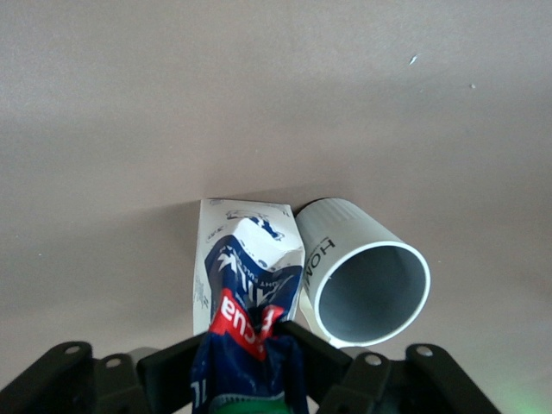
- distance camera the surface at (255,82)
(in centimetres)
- 24.9 centimetres
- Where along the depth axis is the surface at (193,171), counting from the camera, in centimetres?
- 26.3 centimetres
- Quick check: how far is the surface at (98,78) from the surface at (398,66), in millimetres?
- 224 millimetres
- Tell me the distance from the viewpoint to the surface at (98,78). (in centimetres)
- 22.9 centimetres
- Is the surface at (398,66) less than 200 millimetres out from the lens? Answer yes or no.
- no
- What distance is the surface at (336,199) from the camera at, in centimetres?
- 28.7 centimetres
